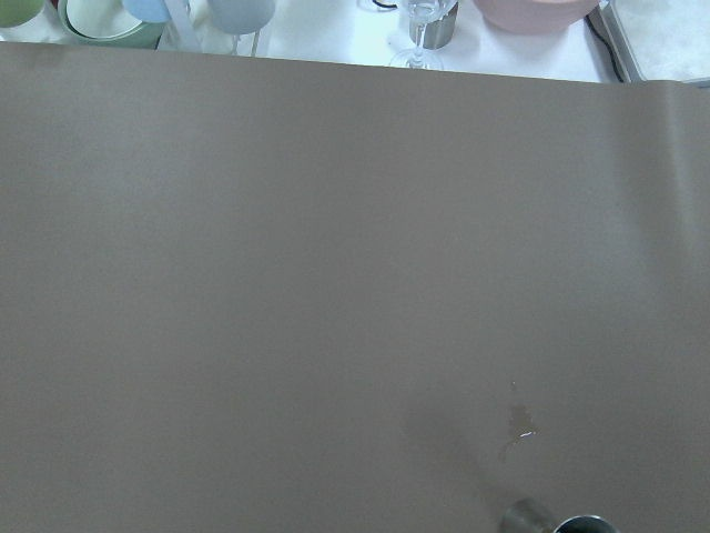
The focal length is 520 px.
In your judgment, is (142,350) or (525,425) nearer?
(525,425)

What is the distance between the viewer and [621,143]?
1.618 ft

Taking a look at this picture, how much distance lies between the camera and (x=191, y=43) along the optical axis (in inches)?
23.25

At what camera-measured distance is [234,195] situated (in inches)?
19.21

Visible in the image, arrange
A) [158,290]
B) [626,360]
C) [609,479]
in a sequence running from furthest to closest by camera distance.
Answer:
[158,290] > [626,360] > [609,479]

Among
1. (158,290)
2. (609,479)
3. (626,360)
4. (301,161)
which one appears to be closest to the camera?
(609,479)

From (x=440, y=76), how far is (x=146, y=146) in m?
0.302

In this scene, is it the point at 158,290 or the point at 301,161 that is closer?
the point at 158,290

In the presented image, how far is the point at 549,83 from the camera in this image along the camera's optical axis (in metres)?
0.518

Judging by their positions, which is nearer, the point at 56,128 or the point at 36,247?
the point at 36,247

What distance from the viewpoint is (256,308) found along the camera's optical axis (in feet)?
1.478

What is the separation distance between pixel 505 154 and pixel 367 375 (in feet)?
0.811

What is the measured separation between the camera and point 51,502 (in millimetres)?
402

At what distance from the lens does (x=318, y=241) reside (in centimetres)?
47.0

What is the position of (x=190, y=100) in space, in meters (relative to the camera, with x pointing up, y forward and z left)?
(0.172, 0.525, 0.168)

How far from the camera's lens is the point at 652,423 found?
0.409 m

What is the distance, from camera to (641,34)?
0.618m

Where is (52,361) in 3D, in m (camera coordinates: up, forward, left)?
(-0.079, 0.440, 0.259)

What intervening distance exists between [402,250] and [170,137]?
0.843 feet

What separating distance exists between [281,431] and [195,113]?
0.322 meters

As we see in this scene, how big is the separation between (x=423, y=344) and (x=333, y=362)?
7.7 centimetres

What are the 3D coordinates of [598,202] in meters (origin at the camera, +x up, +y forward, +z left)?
(0.061, 0.474, -0.223)

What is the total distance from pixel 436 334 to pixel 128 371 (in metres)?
0.262
